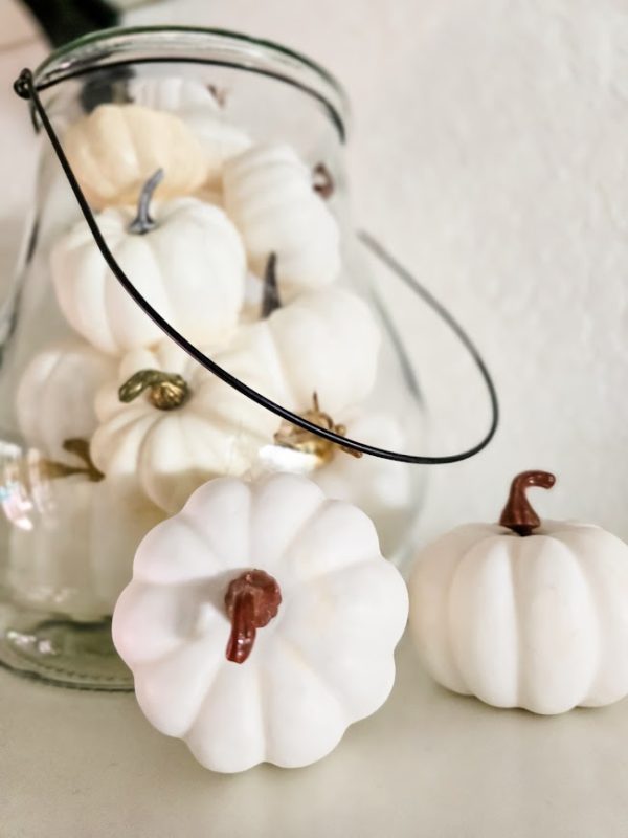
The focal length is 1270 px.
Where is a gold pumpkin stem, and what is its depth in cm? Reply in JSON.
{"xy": [313, 439], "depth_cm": 38.9}
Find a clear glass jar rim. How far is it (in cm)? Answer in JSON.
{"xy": [195, 39], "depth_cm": 42.0}
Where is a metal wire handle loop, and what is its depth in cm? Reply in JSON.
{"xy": [231, 379], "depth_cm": 34.6}
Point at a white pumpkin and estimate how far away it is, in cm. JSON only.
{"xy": [260, 623], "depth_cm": 30.9}
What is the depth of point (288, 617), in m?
0.32
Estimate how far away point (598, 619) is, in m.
0.34
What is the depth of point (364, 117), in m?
0.57
